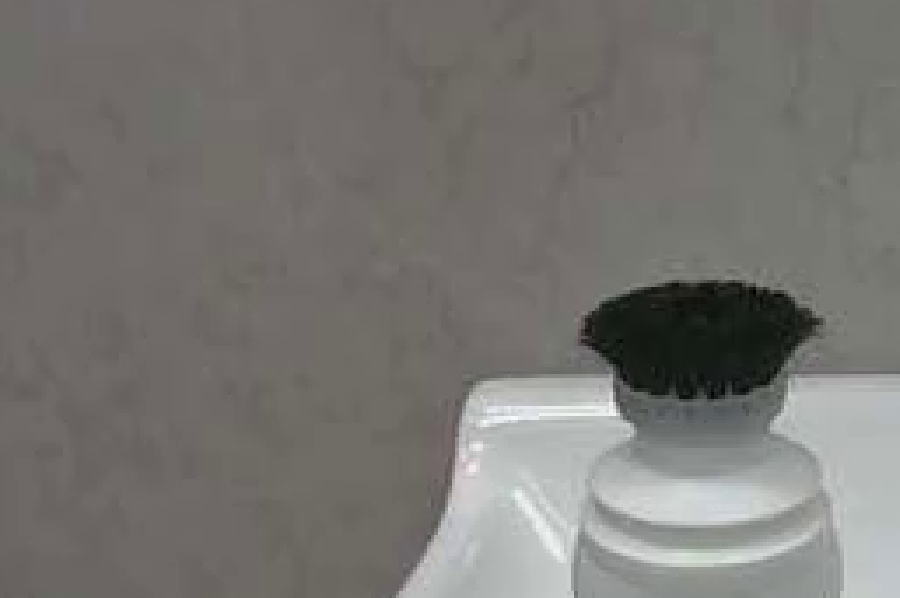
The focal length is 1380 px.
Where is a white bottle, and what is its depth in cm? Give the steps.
Location: (709, 596)
Opposite edges: (576, 549), (838, 549)
Apparent size = 838 − 576 = 262 px
Actual size ≈ 4.0 cm
Distance = focal length × actual size ÷ apparent size = 1380 × 4.0 ÷ 262 = 21.1 cm
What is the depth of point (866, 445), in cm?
40.3
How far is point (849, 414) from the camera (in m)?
0.410
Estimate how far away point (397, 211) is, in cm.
43.4
